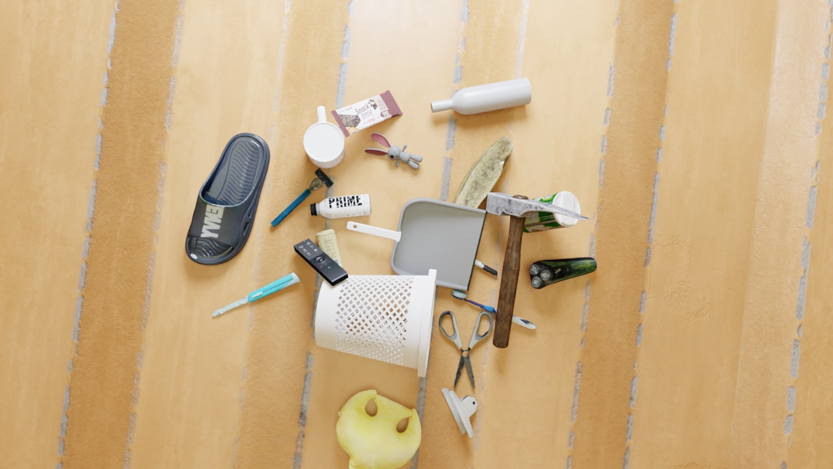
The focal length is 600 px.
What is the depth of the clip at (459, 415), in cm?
118.1
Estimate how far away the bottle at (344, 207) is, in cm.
115.5
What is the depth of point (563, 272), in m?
1.161
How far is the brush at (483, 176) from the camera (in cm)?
118.1
